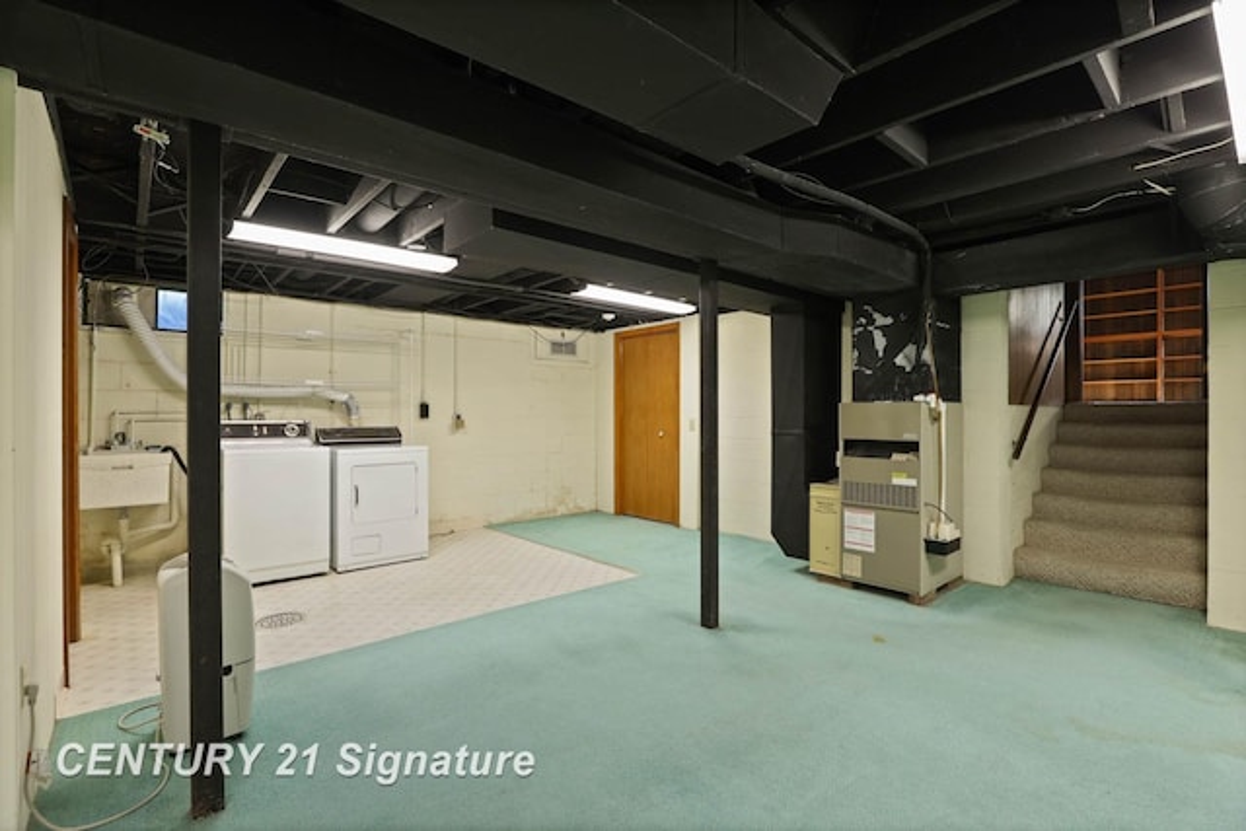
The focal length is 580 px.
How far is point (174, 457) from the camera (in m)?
4.504
